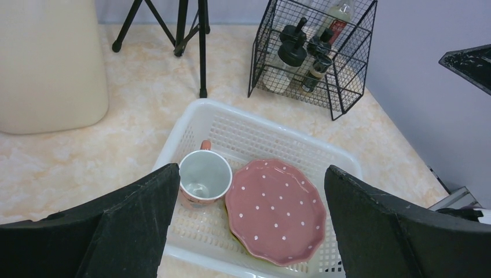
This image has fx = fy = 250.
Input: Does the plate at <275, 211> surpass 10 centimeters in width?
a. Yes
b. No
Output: a. Yes
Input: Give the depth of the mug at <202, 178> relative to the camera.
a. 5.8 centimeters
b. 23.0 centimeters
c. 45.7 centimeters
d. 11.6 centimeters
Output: c. 45.7 centimeters
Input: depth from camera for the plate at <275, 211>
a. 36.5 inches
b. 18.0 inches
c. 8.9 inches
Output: b. 18.0 inches
